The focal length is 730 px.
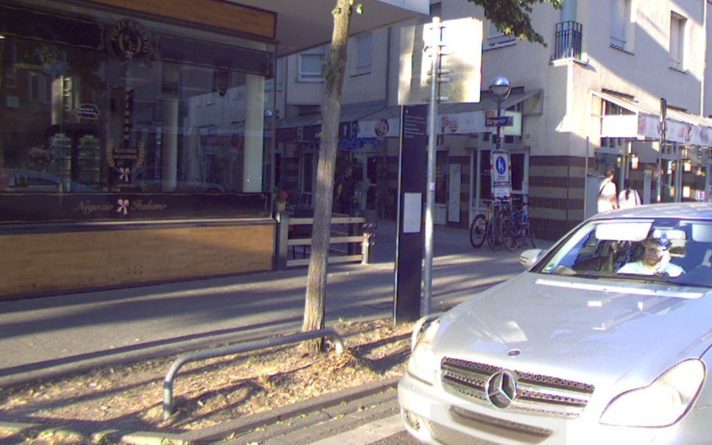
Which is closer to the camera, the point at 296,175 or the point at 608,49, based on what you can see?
the point at 608,49

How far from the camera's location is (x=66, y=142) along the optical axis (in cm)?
1755

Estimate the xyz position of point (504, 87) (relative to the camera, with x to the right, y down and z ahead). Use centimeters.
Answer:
(319, -276, 1531)

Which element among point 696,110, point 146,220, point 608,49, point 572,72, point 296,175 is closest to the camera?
point 146,220

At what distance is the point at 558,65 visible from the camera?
17234 millimetres

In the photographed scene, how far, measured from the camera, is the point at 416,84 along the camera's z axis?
23.2ft

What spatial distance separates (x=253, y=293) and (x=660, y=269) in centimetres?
503

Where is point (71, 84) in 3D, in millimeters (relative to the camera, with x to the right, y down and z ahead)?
(-6913, -3257, 18086)

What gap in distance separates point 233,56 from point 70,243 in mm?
3196

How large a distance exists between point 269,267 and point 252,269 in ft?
1.00

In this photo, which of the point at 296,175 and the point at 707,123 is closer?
the point at 707,123

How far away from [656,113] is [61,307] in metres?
14.3

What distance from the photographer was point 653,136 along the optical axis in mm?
19298

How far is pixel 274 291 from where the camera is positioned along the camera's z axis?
9084 mm

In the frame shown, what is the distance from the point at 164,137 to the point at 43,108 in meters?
5.34

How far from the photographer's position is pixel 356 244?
480 inches

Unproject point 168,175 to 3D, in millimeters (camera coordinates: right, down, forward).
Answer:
(-3586, -885, 14260)

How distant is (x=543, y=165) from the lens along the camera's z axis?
17.7 m

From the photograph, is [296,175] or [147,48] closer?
[147,48]

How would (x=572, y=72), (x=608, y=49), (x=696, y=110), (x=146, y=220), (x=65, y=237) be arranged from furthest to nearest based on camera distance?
1. (x=696, y=110)
2. (x=608, y=49)
3. (x=572, y=72)
4. (x=146, y=220)
5. (x=65, y=237)

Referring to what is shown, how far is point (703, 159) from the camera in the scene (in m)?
23.0

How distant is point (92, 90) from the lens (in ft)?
60.1

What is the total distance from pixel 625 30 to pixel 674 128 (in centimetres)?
307
